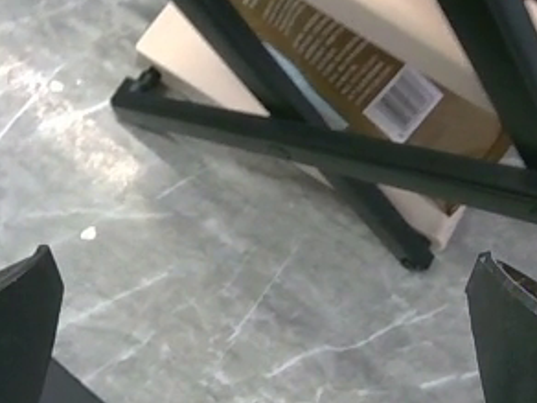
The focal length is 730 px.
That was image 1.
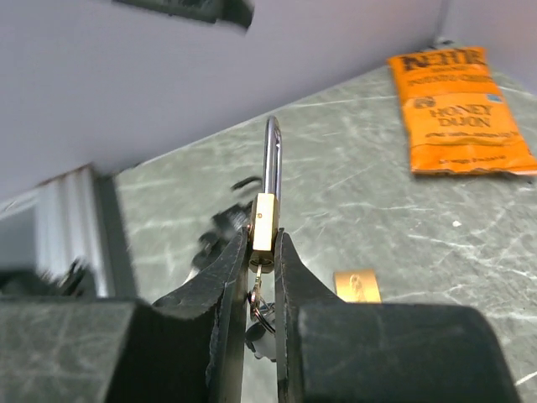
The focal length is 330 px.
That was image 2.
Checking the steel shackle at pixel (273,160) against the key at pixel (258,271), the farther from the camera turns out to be the steel shackle.
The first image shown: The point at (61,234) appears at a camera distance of 47.9 cm.
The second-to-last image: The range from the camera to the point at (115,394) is 46.0 cm.
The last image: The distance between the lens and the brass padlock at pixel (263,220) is 13.5 cm.
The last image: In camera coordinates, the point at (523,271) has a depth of 40.5 cm.
